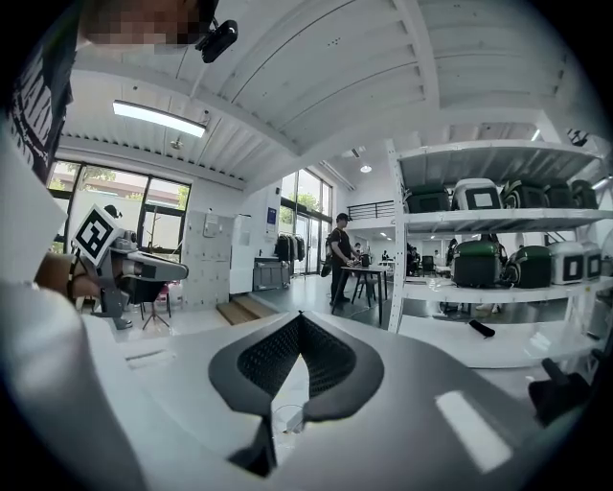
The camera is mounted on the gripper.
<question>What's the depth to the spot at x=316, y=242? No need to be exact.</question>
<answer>568 centimeters</answer>
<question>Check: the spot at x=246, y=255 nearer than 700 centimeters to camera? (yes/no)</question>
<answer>yes</answer>
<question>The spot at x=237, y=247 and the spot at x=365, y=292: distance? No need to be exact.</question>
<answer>290 centimeters</answer>
